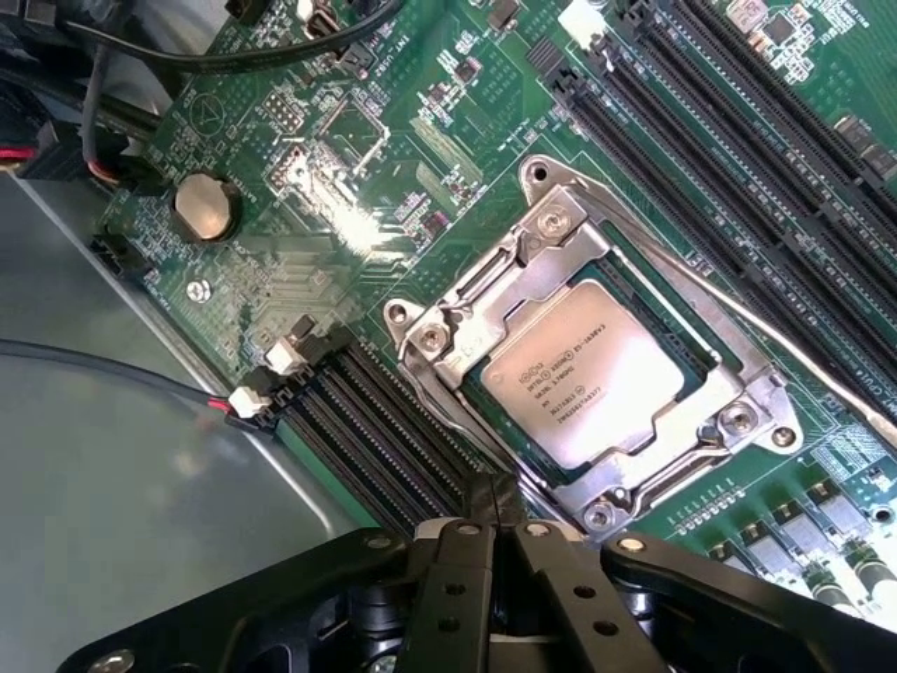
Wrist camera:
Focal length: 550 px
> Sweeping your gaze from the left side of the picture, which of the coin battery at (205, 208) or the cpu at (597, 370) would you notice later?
The cpu
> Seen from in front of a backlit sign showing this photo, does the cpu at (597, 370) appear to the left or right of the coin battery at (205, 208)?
Right
